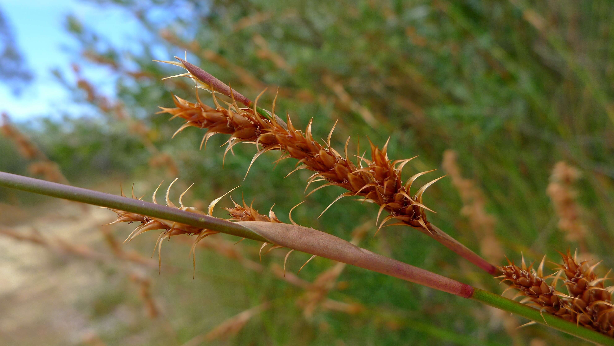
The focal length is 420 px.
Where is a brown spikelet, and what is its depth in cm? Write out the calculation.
Position in the image: (313, 155)
Opposite edges: (163, 61), (497, 268)
Size in the image = √((497 − 163)² + (268 − 61)²) = 393 px
True size ≈ 5.3 cm
Distance from the camera = focal length × true size / size in the image = 420 × 5.3 / 393 = 5.7 cm
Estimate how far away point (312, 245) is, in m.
0.053
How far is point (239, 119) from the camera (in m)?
0.054
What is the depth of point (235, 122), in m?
0.054
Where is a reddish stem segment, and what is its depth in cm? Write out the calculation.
Position in the image: (353, 254)
Opposite edges: (237, 223), (473, 293)
Size in the image = √((473 − 237)² + (293 − 223)²) = 246 px
True size ≈ 3.1 cm
Distance from the camera = focal length × true size / size in the image = 420 × 3.1 / 246 = 5.3 cm
